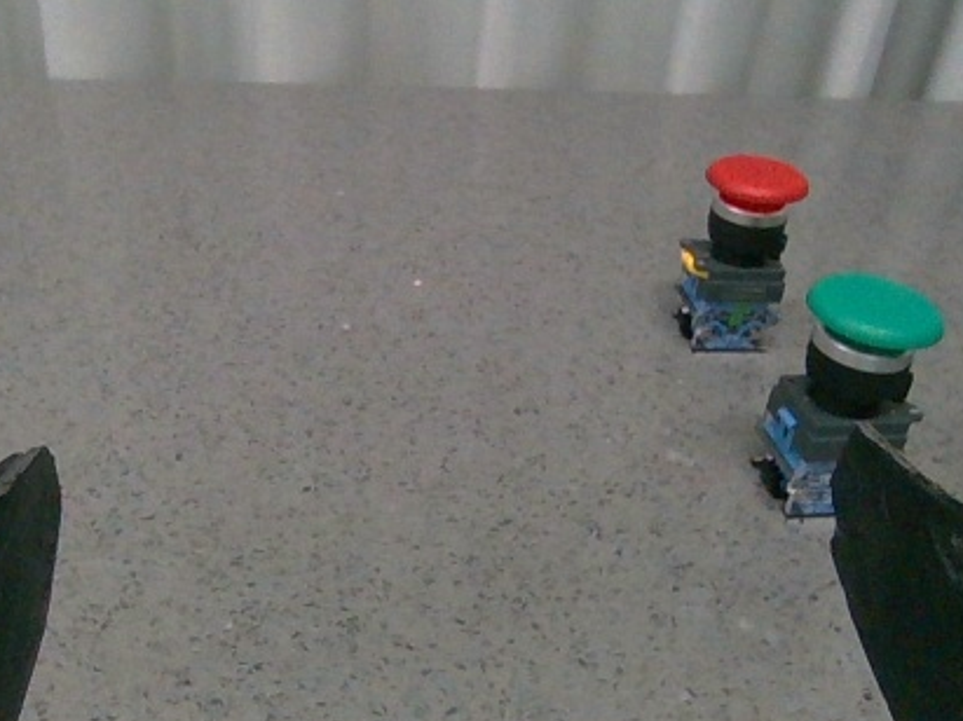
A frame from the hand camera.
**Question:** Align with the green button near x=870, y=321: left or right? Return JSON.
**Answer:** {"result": "right"}

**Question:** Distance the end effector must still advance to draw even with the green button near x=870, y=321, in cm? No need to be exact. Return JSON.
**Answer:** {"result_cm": 15}

